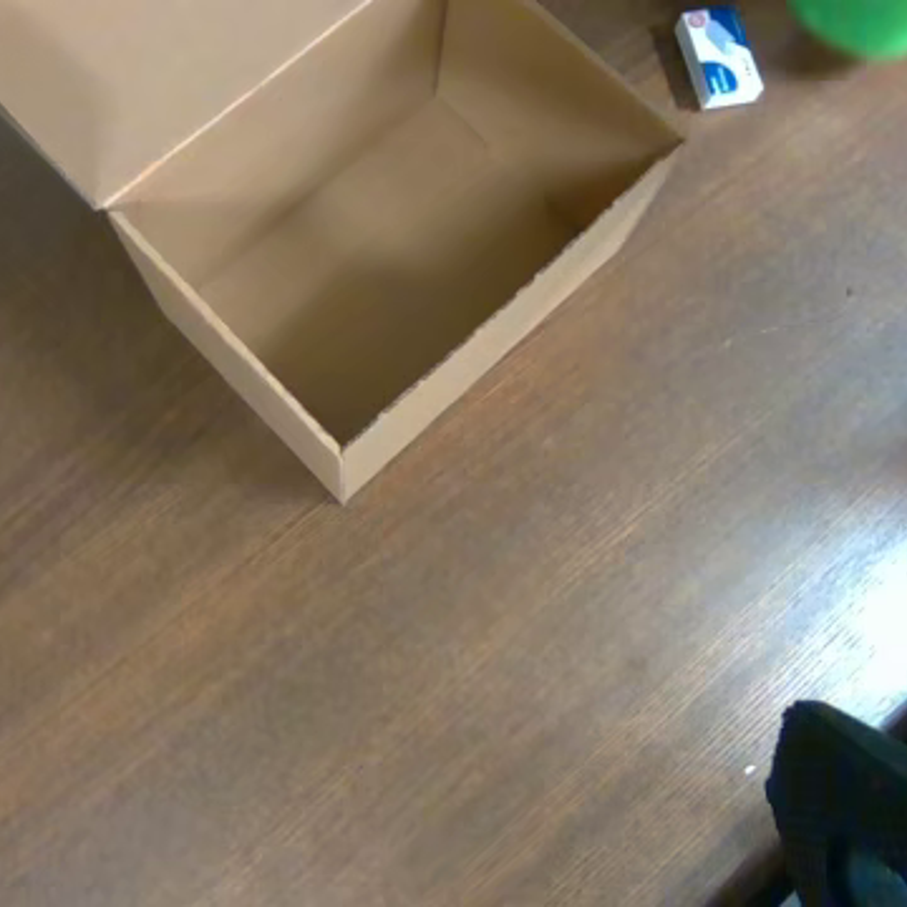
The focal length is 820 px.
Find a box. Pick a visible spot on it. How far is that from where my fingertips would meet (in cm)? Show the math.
Where the fingertips would meet: at (377, 744), depth ~ 9.5 cm
Box: at (726, 79), depth ~ 43.1 cm
Forward = object depth - fingertip depth = 43.1 - 9.5 = 33.6 cm
Right of the fingertips ~ 18.2 cm
Down from the fingertips ~ -23.3 cm
Straight-line distance = sqrt(forward**2 + right**2 + down**2) = sqrt(33.6**2 + 18.2**2 + (-23.3)**2) = 44.8 cm
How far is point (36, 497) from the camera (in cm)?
38.8
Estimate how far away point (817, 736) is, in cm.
8.6
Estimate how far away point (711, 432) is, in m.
0.405
